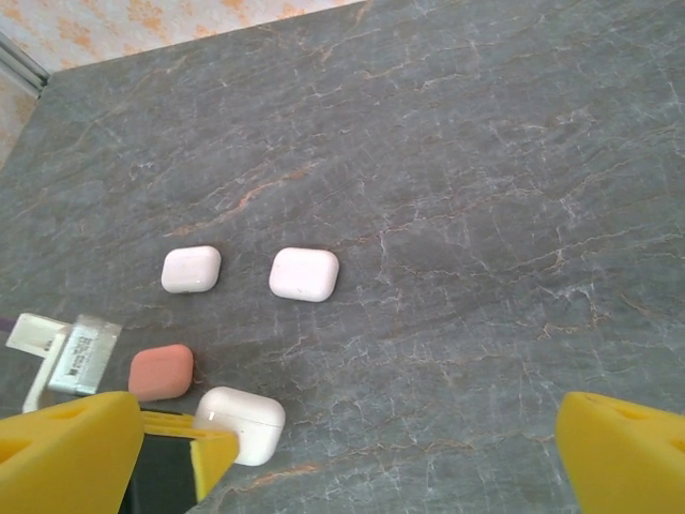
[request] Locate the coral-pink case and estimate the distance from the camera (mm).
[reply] (162, 371), 354 mm
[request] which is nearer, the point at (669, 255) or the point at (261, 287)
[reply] the point at (669, 255)
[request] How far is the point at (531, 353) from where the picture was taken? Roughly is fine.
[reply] 286 mm
